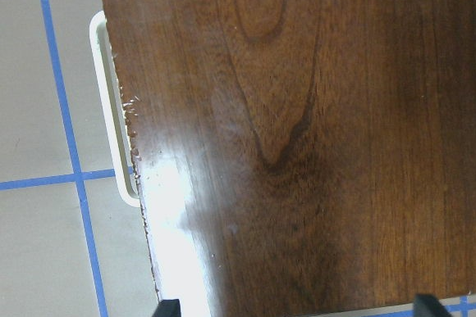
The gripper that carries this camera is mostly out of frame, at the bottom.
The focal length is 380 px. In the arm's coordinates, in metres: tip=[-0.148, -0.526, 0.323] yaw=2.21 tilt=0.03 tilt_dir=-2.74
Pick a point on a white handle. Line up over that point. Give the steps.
White handle: at (97, 26)
Where the gripper would land: (282, 233)
Gap right in the image ~ -0.147 m
Gap up in the image ~ 0.165 m
Image right, in the arm's axes = (cos(yaw), sin(yaw)) = (cos(2.21), sin(2.21)) = (-0.597, 0.803)
Image up, in the arm's axes = (-sin(yaw), cos(yaw)) = (-0.803, -0.597)
Move = gap right * image right + gap up * image up = -0.147 * (-0.597, 0.803) + 0.165 * (-0.803, -0.597) = (-0.045, -0.217) m
Target = tip + move = (-0.148, -0.526) + (-0.045, -0.217) = (-0.193, -0.743) m
Length of the move = sqrt((-0.045)**2 + (-0.217)**2) = 0.222 m
Lined up to begin with (within 0.02 m)? 0.222 >= 0.02, so no
